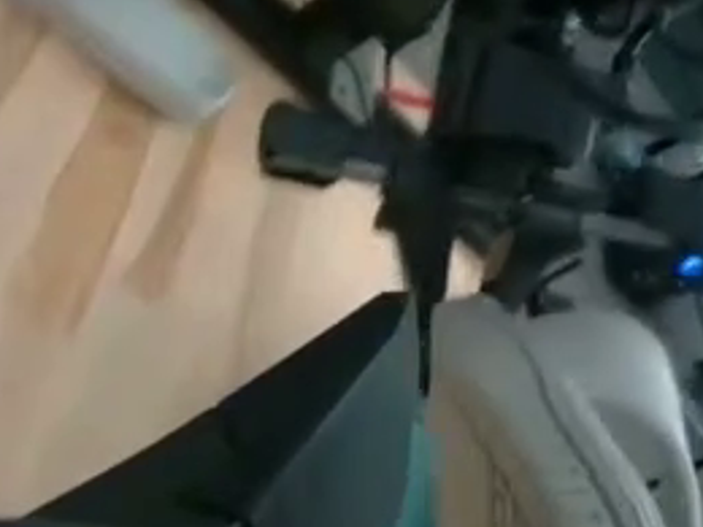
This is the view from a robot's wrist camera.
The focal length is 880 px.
estimated depth of the spot at (309, 422):
3 in.
estimated depth of the spot at (620, 90):
13 in.
estimated depth of the spot at (325, 401):
3 in.
estimated depth of the spot at (534, 149):
13 in.
